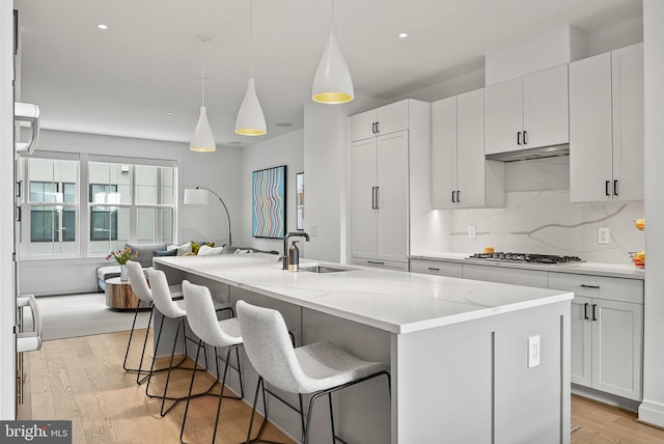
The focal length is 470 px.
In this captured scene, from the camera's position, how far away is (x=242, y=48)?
3855mm

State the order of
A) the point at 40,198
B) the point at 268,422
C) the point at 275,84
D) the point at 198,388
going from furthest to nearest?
the point at 40,198, the point at 275,84, the point at 198,388, the point at 268,422

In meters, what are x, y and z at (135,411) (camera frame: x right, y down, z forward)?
(-1.23, 1.19, 2.94)

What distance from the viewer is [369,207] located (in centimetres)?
486

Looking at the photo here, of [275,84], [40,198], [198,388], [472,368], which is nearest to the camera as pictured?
[472,368]

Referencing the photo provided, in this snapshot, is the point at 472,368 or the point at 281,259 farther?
the point at 281,259

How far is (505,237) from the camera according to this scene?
4.23m

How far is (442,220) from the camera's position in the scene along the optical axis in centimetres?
472

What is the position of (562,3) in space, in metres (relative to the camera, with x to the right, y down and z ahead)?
(1.52, -1.44, 3.08)

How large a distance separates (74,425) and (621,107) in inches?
155

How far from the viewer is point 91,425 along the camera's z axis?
273 cm

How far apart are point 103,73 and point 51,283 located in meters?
4.29

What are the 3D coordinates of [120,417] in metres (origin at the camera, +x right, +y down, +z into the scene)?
(-1.28, 1.19, 2.85)

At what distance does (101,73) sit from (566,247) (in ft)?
14.6

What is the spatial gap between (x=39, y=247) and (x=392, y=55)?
20.8 feet

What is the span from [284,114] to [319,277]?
13.1 ft

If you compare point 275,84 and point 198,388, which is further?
point 275,84

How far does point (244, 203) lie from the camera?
8969 mm

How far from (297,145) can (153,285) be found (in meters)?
4.69

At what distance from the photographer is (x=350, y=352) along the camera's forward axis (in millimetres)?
2080

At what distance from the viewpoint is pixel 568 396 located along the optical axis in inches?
83.3

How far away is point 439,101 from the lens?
4418mm

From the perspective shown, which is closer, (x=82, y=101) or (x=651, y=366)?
(x=651, y=366)
